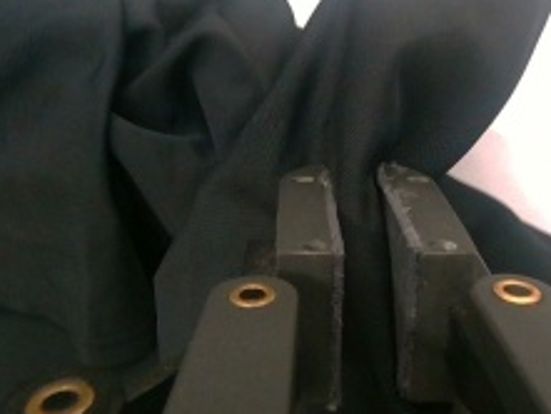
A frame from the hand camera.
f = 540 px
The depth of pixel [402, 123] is 12.0 cm.
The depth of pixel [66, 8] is 13.6 cm.
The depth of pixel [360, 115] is 11.5 cm.
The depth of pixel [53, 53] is 13.6 cm.
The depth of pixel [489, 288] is 7.4 cm.
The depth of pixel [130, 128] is 13.7 cm.
